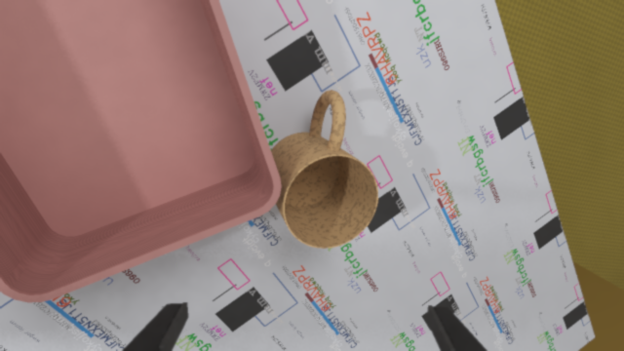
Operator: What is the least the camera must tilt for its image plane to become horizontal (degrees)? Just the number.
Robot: 26
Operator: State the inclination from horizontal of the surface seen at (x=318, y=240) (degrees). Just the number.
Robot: 90
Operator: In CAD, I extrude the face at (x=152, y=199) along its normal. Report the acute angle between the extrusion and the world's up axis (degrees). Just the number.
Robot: 0
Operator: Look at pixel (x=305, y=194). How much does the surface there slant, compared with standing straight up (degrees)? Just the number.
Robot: 90
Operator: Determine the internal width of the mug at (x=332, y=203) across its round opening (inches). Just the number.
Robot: 2.8
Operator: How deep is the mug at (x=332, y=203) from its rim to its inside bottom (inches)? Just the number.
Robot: 2.9
